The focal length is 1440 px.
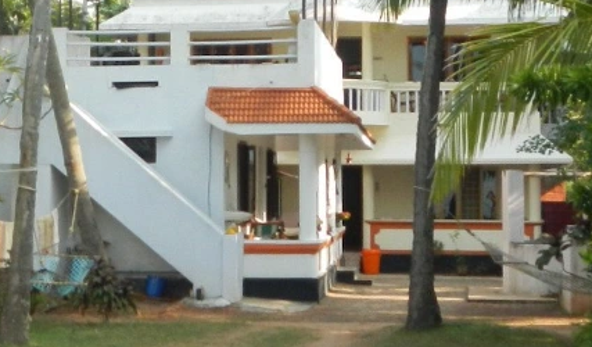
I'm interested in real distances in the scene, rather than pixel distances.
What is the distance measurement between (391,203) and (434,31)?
13430 mm

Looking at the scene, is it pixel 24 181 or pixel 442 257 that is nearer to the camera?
pixel 24 181

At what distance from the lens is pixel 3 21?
2085 centimetres

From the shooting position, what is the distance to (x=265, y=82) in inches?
801

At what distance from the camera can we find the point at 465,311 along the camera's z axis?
20670mm

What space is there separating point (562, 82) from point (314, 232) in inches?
451

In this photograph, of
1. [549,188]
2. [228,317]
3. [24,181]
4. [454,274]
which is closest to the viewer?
[24,181]

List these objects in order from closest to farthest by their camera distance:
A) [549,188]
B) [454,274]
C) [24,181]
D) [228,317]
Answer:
1. [24,181]
2. [228,317]
3. [549,188]
4. [454,274]

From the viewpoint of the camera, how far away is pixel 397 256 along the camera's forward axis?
2853 centimetres

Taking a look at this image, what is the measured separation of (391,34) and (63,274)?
1322 cm

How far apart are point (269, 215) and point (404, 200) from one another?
3922 mm

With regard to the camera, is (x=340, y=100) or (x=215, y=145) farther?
(x=340, y=100)

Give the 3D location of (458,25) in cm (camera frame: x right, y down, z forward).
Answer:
(317, -289, 2834)

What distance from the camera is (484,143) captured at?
12511 millimetres

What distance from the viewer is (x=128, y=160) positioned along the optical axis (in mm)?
19468

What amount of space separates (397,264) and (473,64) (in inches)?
652

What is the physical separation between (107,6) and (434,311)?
2047 cm

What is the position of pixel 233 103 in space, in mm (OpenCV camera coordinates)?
(-865, -970, 19949)

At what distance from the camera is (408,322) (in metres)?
17.6

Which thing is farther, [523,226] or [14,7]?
[14,7]

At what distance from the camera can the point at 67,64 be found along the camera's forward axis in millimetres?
20341

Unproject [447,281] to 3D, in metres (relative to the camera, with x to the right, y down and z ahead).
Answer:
(2.77, 1.97, 26.53)

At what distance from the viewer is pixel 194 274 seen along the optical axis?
19.6 m
